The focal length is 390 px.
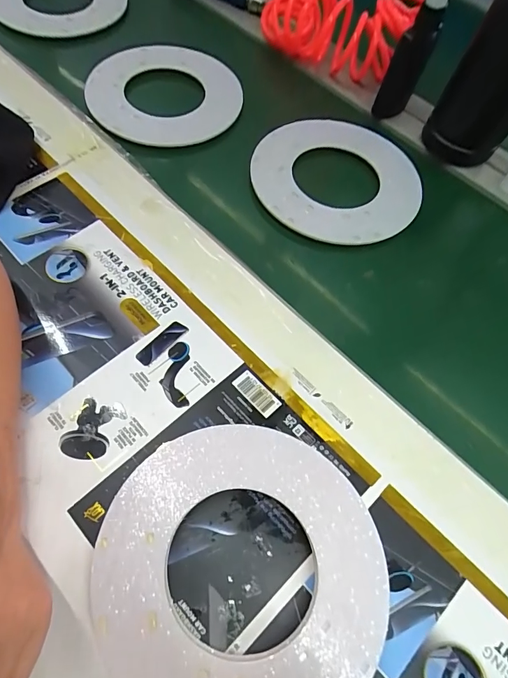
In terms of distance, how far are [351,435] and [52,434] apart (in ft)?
0.797

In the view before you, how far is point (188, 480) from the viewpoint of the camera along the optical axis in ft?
0.916

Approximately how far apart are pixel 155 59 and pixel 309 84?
217 mm

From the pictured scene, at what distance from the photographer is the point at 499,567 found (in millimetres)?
294

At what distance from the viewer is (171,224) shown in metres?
0.403

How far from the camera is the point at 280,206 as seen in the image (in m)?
0.436

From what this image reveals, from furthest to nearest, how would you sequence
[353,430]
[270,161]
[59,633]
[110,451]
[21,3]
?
1. [21,3]
2. [270,161]
3. [353,430]
4. [110,451]
5. [59,633]

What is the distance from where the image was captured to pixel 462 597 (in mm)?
281

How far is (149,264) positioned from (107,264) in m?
0.041

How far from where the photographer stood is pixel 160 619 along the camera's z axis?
0.761ft

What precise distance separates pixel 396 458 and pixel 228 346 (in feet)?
0.549

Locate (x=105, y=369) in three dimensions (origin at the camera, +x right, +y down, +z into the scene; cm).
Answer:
(-12.8, 2.8, 32.2)

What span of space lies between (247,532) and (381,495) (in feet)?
0.359

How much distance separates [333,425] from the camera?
1.092 feet

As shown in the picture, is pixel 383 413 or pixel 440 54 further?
pixel 440 54

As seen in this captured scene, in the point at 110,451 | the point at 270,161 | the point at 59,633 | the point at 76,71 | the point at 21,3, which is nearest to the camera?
the point at 59,633

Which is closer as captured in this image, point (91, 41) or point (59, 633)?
point (59, 633)

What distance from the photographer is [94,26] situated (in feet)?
1.769

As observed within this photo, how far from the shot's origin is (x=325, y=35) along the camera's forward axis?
545 mm

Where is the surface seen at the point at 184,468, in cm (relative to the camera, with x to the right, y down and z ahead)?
(-5.3, 9.8, 28.1)

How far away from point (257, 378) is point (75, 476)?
168 mm

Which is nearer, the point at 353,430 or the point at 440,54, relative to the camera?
the point at 353,430

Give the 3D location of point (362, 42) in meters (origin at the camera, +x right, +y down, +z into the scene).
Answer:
(0.132, -0.370, 0.549)
